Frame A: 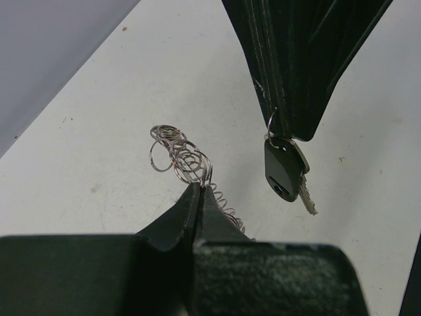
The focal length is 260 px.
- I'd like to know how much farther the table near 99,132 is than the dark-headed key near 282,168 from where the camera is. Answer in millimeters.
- 359 millimeters
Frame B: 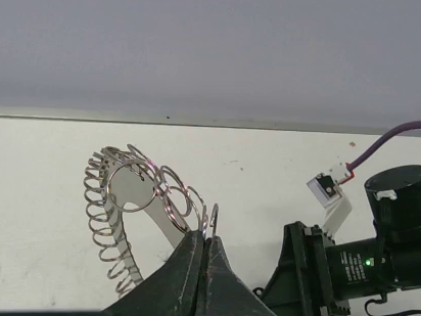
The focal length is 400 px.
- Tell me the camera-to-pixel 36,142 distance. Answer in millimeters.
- 555 millimeters
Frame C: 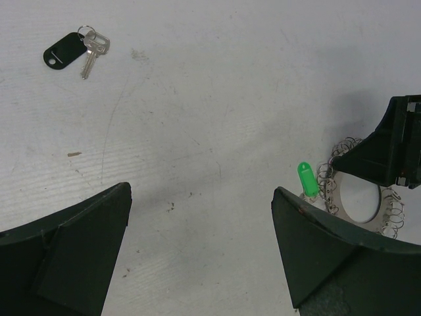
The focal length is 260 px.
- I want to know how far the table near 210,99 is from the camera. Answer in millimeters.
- 318 millimeters
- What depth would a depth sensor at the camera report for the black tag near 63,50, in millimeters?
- 263 millimeters
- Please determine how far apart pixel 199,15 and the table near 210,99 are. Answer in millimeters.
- 111 millimeters
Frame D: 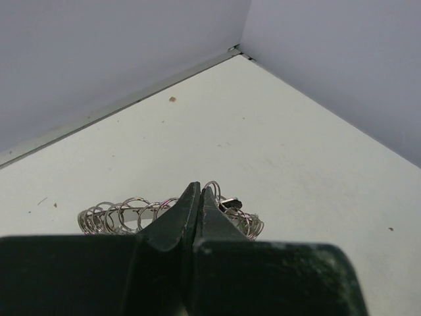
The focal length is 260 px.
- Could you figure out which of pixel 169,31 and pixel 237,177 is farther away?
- pixel 169,31
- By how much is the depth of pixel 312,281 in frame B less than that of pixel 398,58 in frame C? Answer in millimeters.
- 99 millimeters
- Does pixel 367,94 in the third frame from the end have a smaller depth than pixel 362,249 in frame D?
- no
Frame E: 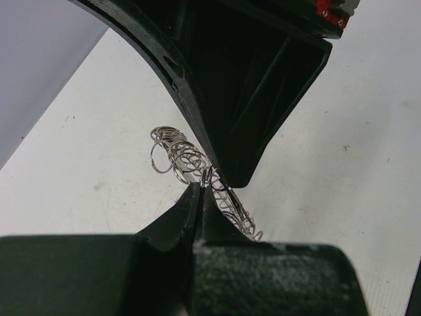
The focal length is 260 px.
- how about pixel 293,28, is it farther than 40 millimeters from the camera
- yes
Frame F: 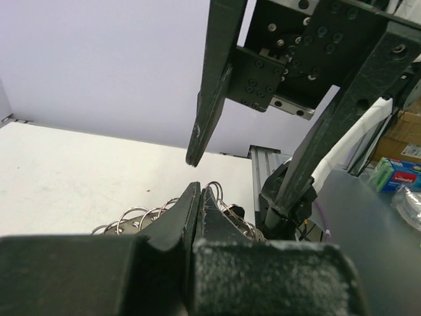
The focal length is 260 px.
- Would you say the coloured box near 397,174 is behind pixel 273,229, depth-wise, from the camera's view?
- yes
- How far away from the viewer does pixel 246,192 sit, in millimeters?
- 622 millimeters
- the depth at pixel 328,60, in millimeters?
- 159 millimeters
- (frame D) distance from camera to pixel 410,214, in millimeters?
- 428 millimeters
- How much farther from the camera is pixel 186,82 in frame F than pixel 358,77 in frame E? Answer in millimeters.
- 304 millimeters
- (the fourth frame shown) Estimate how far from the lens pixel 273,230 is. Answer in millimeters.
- 367 millimeters
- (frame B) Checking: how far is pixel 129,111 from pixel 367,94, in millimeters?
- 467 millimeters
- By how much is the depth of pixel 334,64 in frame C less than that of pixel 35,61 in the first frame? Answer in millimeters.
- 159 millimeters
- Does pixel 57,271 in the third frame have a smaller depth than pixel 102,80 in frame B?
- yes
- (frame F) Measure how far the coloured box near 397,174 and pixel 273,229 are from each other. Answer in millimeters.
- 388 millimeters
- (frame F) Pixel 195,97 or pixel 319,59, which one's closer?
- pixel 319,59
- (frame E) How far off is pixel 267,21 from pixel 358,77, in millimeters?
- 364 millimeters
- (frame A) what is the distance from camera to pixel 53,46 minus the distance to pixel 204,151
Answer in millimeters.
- 168 millimeters
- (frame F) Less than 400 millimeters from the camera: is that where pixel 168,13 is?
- no
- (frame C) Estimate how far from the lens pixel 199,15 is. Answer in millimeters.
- 327 millimeters
